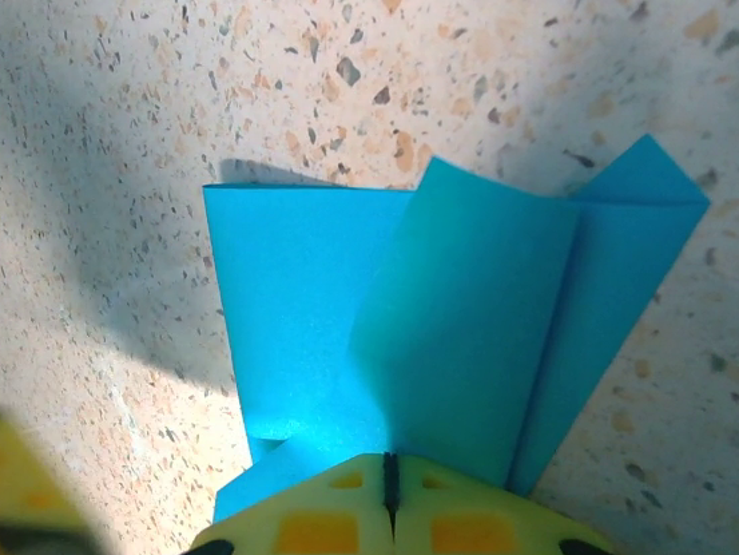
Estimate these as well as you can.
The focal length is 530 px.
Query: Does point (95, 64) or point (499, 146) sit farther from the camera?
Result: Point (95, 64)
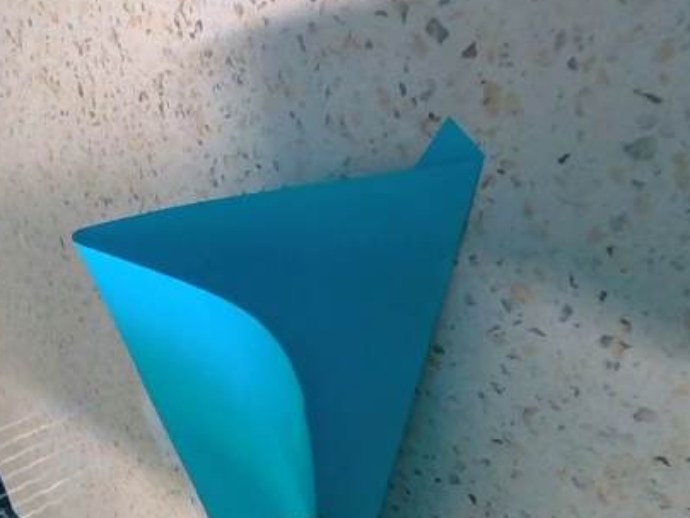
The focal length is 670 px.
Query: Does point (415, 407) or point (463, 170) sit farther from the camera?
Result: Point (415, 407)
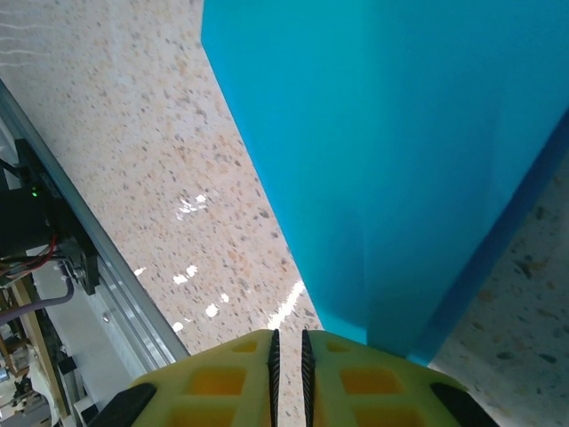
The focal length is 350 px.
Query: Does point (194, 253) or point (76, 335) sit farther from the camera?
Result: Point (76, 335)
